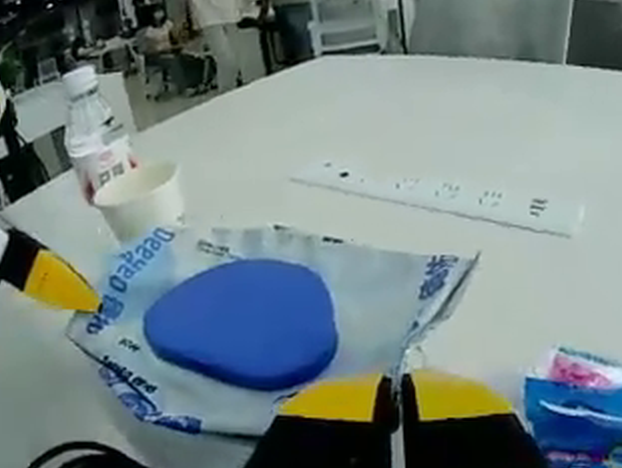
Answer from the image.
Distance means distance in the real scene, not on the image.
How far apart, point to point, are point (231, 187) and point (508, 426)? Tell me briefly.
I'd say 441 mm.
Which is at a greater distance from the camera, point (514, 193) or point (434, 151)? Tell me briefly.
Looks like point (434, 151).
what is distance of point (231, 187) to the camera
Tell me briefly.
I'd estimate 487 mm.
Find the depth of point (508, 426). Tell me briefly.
I'd say 78 mm.
